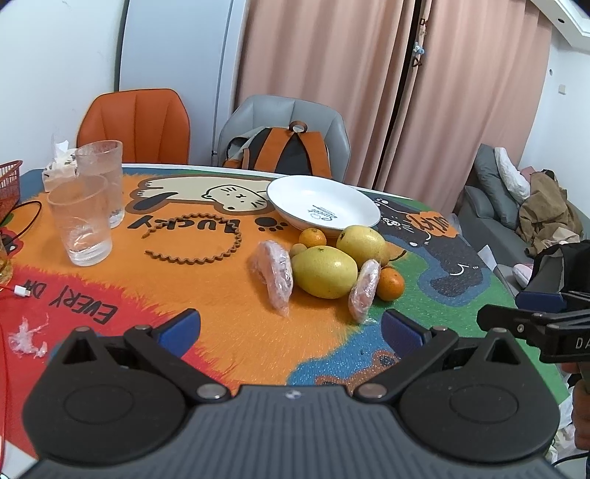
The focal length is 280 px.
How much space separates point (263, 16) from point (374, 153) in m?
1.135

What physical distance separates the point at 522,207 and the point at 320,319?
7.228 feet

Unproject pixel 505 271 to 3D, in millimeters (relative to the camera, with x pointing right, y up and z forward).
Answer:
(1065, -128, 1063)

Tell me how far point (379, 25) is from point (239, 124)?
121.4 cm

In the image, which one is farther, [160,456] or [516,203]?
[516,203]

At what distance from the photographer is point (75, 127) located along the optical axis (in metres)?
0.719

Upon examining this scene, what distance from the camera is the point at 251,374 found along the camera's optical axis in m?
0.234

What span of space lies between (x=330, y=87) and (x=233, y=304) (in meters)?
1.563

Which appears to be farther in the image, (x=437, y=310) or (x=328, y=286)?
(x=437, y=310)

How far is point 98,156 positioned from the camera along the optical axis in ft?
0.952

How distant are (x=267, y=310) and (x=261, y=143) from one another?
0.711 metres

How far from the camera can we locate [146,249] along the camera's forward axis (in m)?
0.346

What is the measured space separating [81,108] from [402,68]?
1.761m

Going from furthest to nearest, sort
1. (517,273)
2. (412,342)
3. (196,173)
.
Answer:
(517,273) → (196,173) → (412,342)

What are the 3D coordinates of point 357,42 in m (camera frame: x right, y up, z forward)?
(0.390, 1.220, 1.288)

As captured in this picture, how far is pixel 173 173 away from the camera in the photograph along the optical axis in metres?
0.570

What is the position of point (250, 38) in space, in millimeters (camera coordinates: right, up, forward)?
(-237, 1189, 1234)

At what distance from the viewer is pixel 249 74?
1.372 metres

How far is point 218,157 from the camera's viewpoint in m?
0.926

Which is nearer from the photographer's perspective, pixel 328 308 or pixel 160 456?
pixel 160 456

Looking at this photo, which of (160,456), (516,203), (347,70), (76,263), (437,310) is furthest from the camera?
(516,203)

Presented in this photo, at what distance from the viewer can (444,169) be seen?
71.14 inches

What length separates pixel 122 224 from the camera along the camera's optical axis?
381mm
